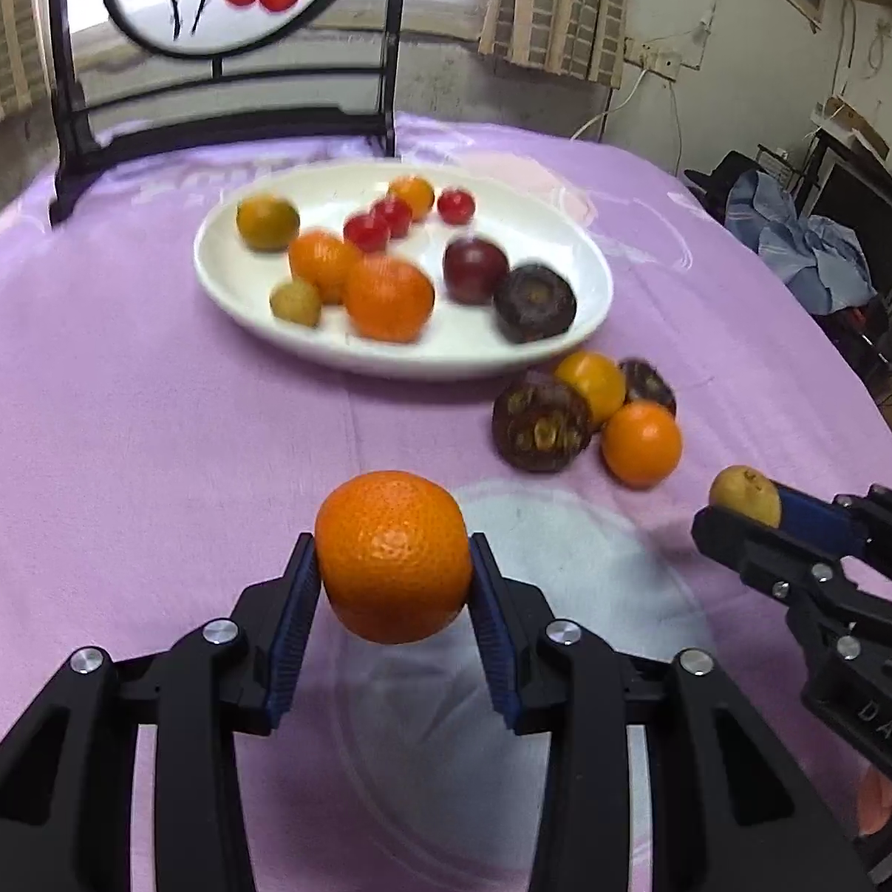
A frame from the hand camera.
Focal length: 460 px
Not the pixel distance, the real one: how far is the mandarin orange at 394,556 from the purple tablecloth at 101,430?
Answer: 0.167 m
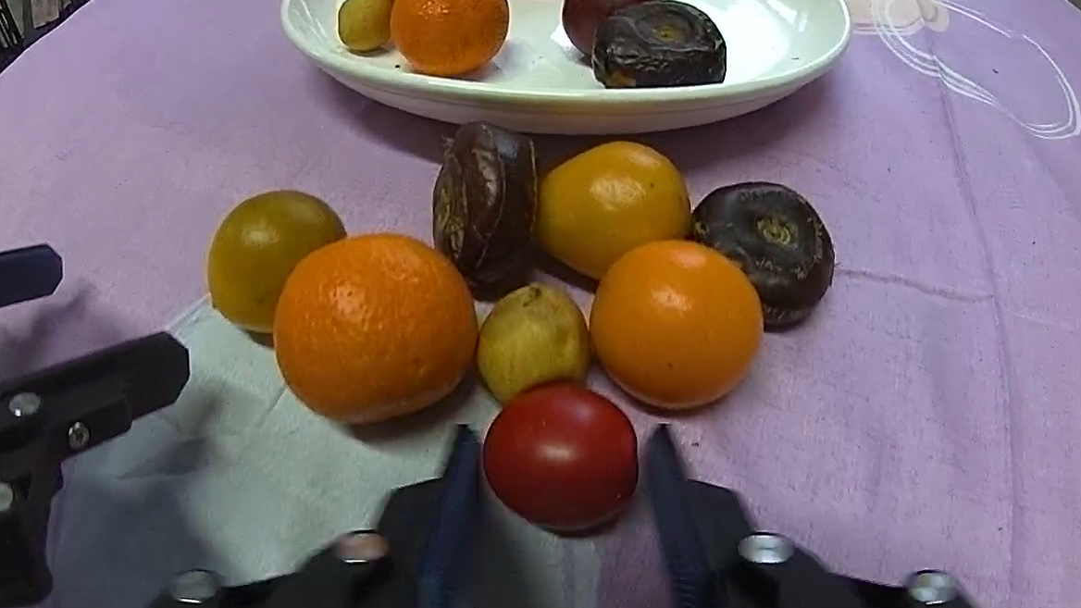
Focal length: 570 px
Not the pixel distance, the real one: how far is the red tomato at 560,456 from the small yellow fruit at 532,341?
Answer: 0.026 m
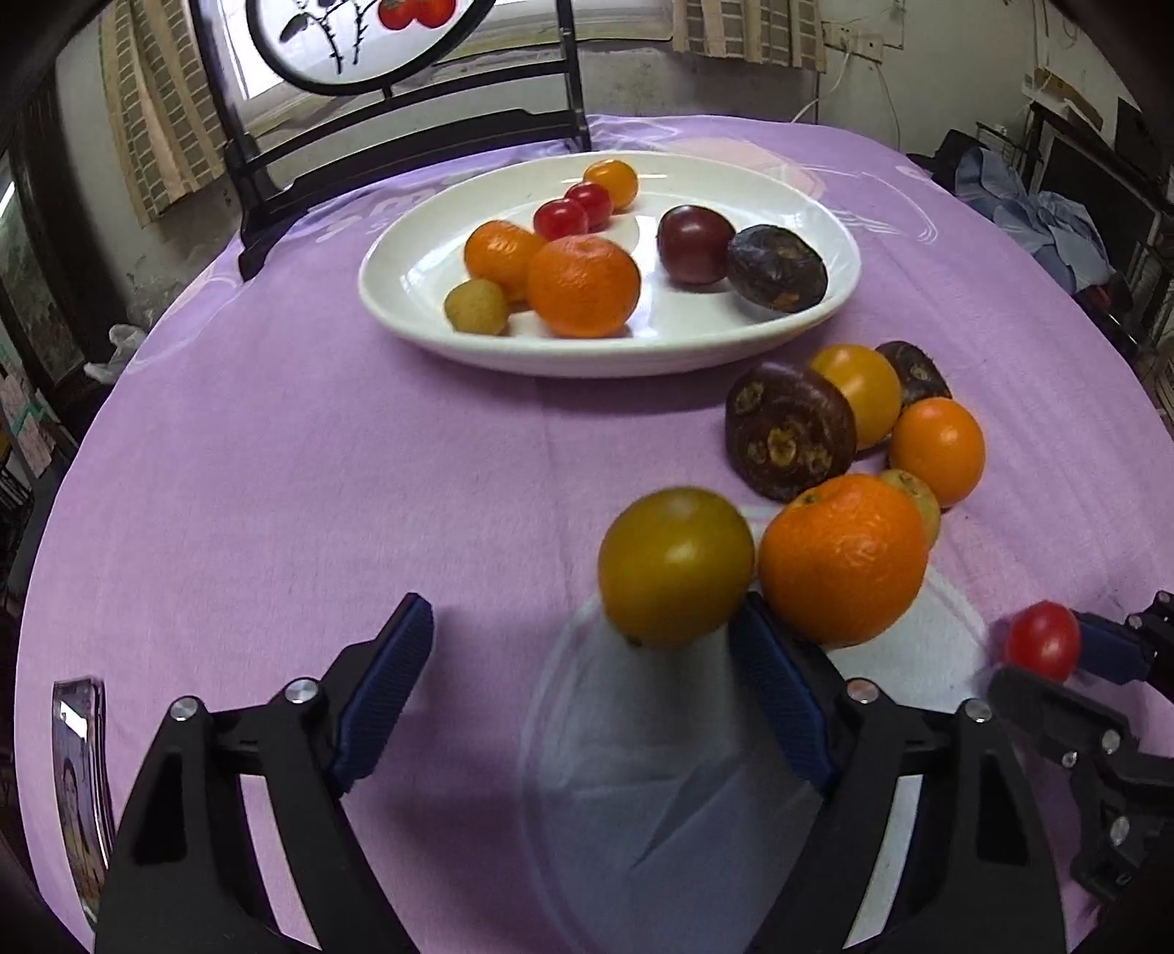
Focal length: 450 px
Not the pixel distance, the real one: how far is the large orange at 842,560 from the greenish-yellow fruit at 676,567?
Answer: 0.037 m
